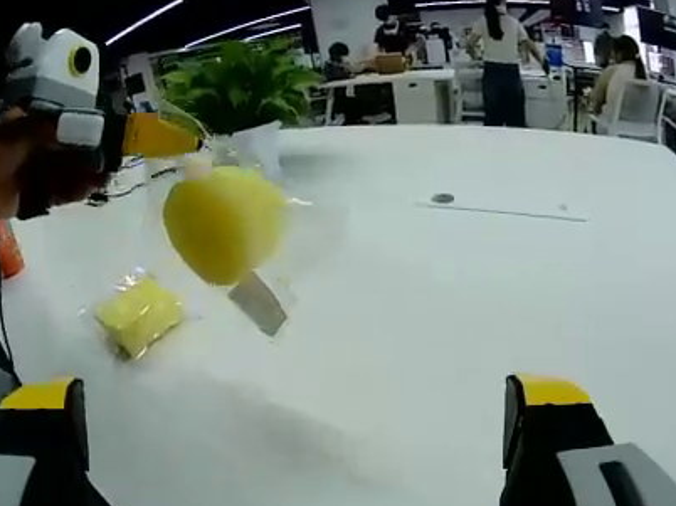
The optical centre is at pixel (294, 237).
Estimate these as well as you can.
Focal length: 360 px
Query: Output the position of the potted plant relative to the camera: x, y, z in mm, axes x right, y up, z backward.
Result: -106, 277, -682
